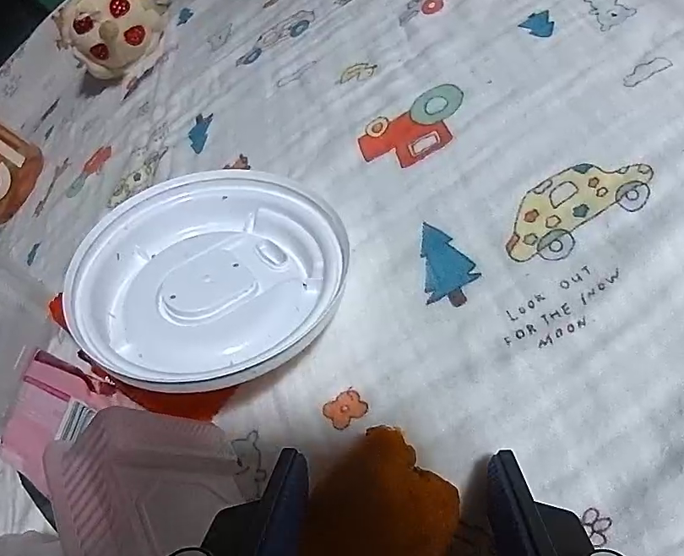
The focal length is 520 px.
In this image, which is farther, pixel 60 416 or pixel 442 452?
pixel 60 416

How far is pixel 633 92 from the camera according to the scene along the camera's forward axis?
5.87 inches

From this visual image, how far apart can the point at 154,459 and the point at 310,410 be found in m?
0.050

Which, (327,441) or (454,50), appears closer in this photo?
(327,441)

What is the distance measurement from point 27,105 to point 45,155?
185 millimetres

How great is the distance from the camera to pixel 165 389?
135 mm

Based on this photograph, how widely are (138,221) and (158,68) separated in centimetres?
23.2

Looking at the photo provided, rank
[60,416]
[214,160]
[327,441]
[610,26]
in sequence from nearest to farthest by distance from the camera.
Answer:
[327,441] → [610,26] → [60,416] → [214,160]

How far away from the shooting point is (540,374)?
0.409 ft

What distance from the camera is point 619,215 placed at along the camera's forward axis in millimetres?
133

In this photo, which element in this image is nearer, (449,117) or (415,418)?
(415,418)

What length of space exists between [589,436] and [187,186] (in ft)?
0.525

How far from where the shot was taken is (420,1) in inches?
9.12

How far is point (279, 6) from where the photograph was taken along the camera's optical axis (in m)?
0.307

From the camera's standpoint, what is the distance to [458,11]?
0.702 feet

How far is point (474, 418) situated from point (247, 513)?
65mm

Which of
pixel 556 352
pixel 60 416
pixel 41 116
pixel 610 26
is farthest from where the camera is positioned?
pixel 41 116

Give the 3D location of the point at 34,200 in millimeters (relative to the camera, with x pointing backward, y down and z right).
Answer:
(-376, -70, -256)

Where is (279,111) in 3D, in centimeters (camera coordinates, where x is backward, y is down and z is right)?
(-24.0, -8.0, -3.1)

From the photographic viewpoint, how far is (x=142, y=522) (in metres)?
0.109

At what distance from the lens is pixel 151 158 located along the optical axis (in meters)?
0.285

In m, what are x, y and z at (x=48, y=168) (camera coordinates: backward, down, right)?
(-0.391, -0.099, -0.253)
